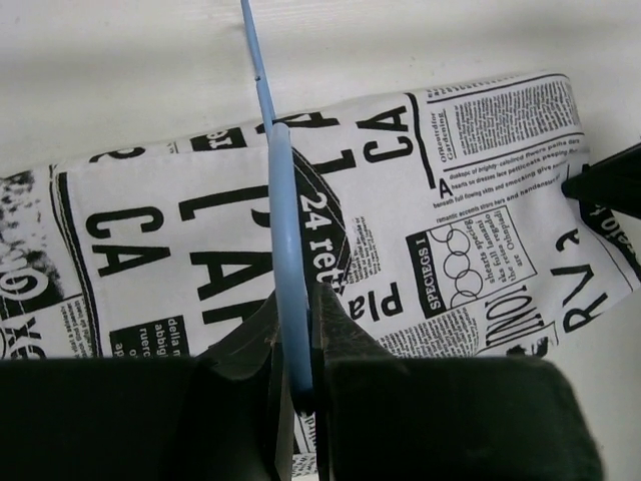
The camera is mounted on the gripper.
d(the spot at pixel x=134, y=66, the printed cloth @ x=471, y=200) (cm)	24.4
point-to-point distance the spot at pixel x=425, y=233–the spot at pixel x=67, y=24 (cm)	26.8
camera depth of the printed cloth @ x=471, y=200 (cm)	27.2
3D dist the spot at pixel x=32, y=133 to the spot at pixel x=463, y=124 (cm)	28.1
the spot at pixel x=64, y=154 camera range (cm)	24.1
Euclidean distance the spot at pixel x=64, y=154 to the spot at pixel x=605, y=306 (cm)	38.3
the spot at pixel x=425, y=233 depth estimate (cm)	25.7
